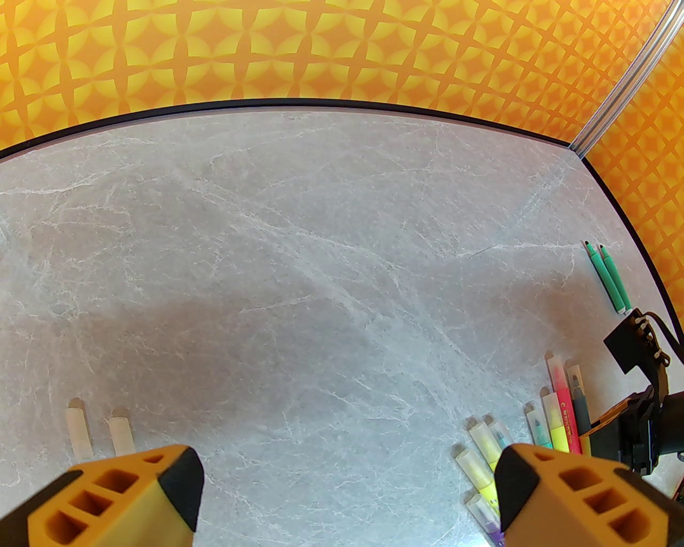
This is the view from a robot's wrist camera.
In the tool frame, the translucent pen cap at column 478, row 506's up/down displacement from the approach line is 6.9 in down.
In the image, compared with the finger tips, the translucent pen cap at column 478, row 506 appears lower.
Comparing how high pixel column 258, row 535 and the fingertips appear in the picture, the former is lower.
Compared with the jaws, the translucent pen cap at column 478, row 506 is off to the right.
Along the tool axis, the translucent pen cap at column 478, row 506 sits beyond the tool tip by 2.3 in.
